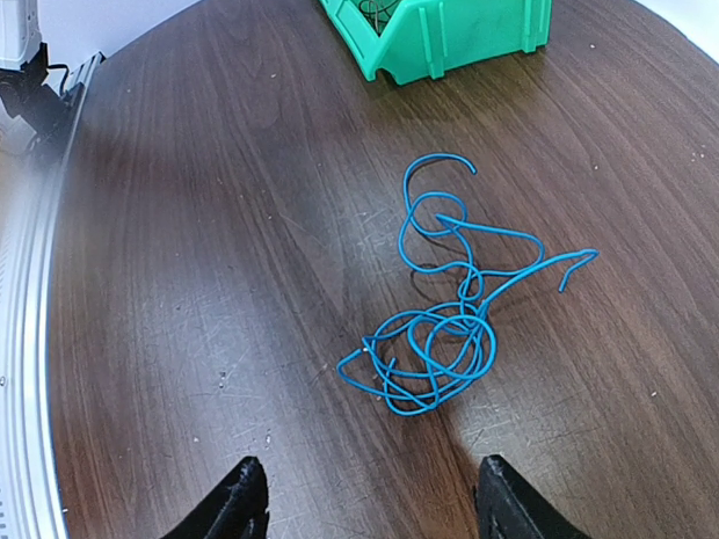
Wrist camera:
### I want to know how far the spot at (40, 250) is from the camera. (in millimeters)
approximately 335 mm

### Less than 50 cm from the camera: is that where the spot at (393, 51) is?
yes

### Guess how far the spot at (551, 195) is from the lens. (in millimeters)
approximately 225 mm

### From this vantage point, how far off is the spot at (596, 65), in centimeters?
approximately 26.5 cm

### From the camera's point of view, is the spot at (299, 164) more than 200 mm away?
yes

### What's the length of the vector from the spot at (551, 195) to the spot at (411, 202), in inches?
approximately 3.6 in

